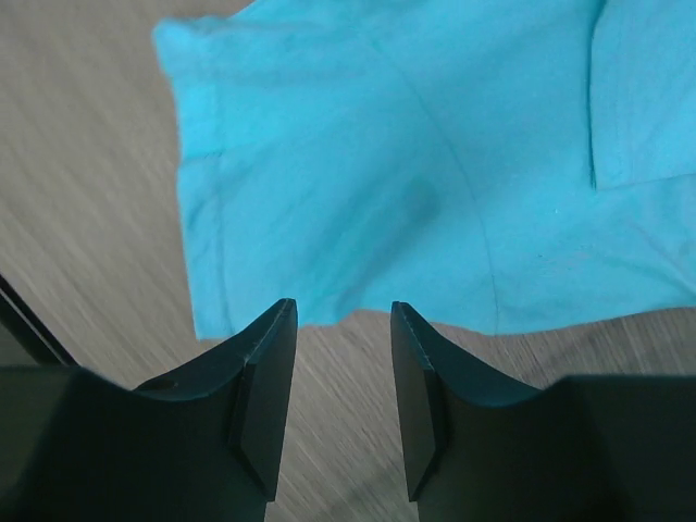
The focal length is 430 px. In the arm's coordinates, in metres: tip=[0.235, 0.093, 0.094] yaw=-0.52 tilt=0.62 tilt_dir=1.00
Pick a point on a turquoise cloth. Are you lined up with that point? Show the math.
Turquoise cloth: at (480, 163)
Spot straight below the gripper: (338, 257)
Gap right in the image ≈ 0.071 m
Gap up in the image ≈ 0.050 m
Image right, in the arm's axes = (cos(yaw), sin(yaw)) = (cos(-0.52), sin(-0.52)) = (0.868, -0.497)
Image up, in the arm's axes = (-sin(yaw), cos(yaw)) = (0.497, 0.868)
Move = gap right × image right + gap up × image up = 0.071 × (0.868, -0.497) + 0.050 × (0.497, 0.868) = (0.086, 0.008) m
Target = tip + move = (0.235, 0.093) + (0.086, 0.008) = (0.321, 0.101) m
Distance to move = √(0.086² + 0.008²) = 0.086 m
Lined up (within 0.02 m)? 0.086 ≥ 0.02, so no
